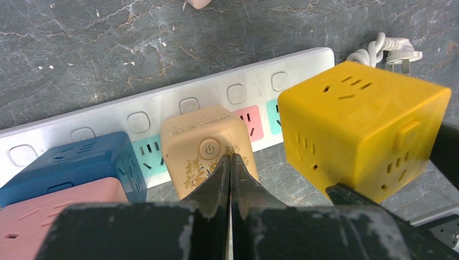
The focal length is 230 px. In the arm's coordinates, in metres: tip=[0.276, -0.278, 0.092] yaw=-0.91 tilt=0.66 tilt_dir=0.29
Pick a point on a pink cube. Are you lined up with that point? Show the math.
Pink cube: at (27, 216)
Going straight down, the gripper lands at: (206, 125)
Offset right in the picture ≈ -0.101 m
Offset up in the picture ≈ -0.008 m
Picture right, in the arm's axes = (cos(yaw), sin(yaw)) = (cos(-0.91), sin(-0.91)) = (0.614, -0.790)
Picture up, in the arm's axes = (-sin(yaw), cos(yaw)) = (0.790, 0.614)
Move = offset right * picture right + offset up * picture up = -0.101 * (0.614, -0.790) + (-0.008) * (0.790, 0.614) = (-0.068, 0.075) m
Goal = tip + move = (0.276, -0.278) + (-0.068, 0.075) = (0.208, -0.203) m
Length of the move = sqrt((-0.068)^2 + 0.075^2) = 0.101 m
Lined up (within 0.02 m)? 0.101 >= 0.02, so no
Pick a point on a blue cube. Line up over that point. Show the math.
Blue cube: at (90, 160)
Going straight down, the gripper lands at: (206, 125)
Offset right in the picture ≈ -0.082 m
Offset up in the picture ≈ 0.005 m (measured in the arm's xy plane; from this camera angle, the point appears below the landing spot)
Picture right, in the arm's axes = (cos(yaw), sin(yaw)) = (cos(-0.91), sin(-0.91)) = (0.614, -0.790)
Picture up, in the arm's axes = (-sin(yaw), cos(yaw)) = (0.790, 0.614)
Move = offset right * picture right + offset up * picture up = -0.082 * (0.614, -0.790) + 0.005 * (0.790, 0.614) = (-0.046, 0.068) m
Goal = tip + move = (0.276, -0.278) + (-0.046, 0.068) = (0.230, -0.210) m
Length of the move = sqrt((-0.046)^2 + 0.068^2) = 0.082 m
Lined up already (within 0.02 m)? 0.082 >= 0.02, so no
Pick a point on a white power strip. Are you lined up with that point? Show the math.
White power strip: at (134, 114)
Going straight down, the gripper lands at: (206, 125)
Offset right in the picture ≈ -0.060 m
Offset up in the picture ≈ 0.022 m
Picture right, in the arm's axes = (cos(yaw), sin(yaw)) = (cos(-0.91), sin(-0.91)) = (0.614, -0.790)
Picture up, in the arm's axes = (-sin(yaw), cos(yaw)) = (0.790, 0.614)
Move = offset right * picture right + offset up * picture up = -0.060 * (0.614, -0.790) + 0.022 * (0.790, 0.614) = (-0.019, 0.061) m
Goal = tip + move = (0.276, -0.278) + (-0.019, 0.061) = (0.257, -0.217) m
Length of the move = sqrt((-0.019)^2 + 0.061^2) = 0.064 m
Lined up (within 0.02 m)? 0.064 >= 0.02, so no
